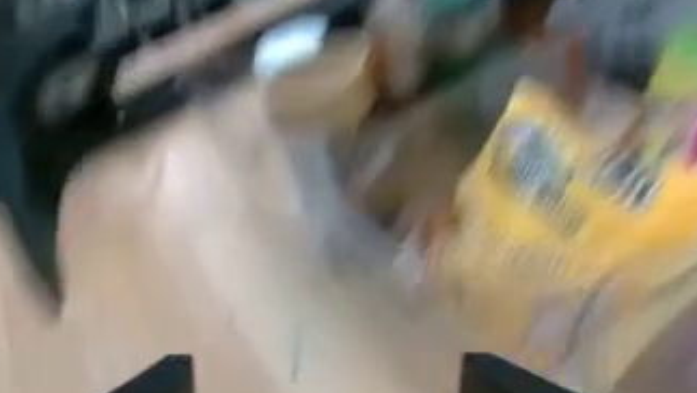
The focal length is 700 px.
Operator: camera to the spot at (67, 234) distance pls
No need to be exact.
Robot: roughly 54cm
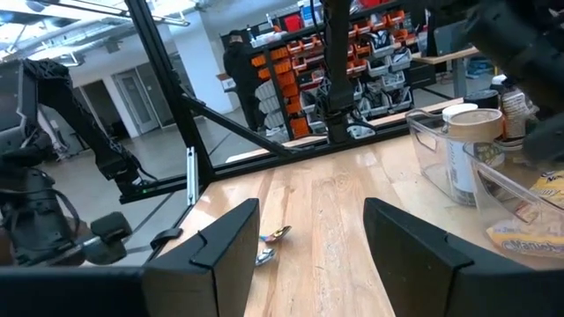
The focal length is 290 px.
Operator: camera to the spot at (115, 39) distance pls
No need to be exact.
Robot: roughly 455cm
